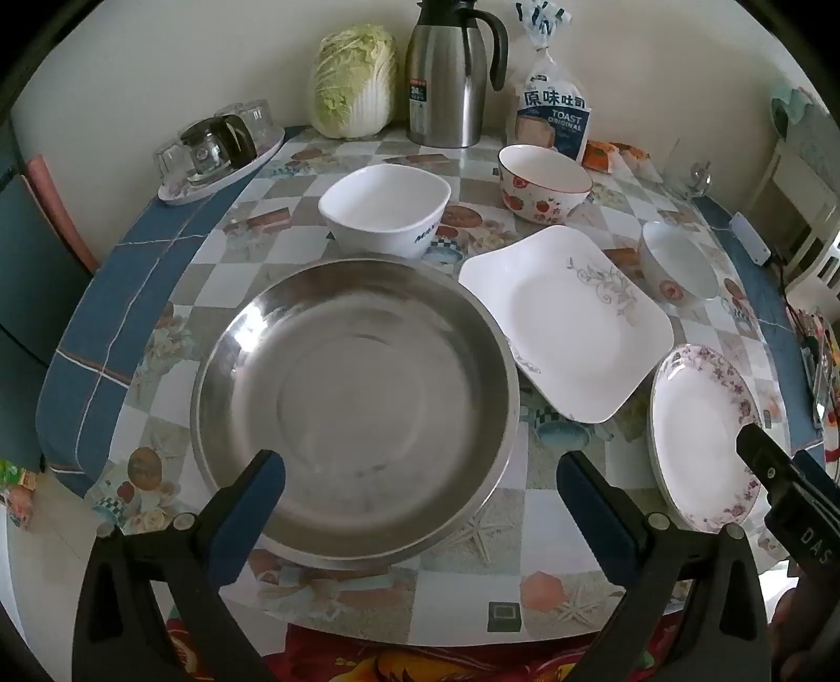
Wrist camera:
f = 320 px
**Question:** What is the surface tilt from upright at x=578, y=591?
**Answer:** approximately 90°

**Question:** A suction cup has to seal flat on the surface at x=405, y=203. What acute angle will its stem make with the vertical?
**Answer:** approximately 81°

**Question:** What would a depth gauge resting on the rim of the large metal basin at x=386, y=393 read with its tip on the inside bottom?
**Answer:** approximately 3.1 cm

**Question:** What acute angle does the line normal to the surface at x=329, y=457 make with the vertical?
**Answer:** approximately 0°

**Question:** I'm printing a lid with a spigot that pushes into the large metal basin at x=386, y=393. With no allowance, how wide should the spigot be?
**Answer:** approximately 22.3 cm

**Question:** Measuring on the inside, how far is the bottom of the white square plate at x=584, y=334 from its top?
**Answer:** approximately 2.4 cm

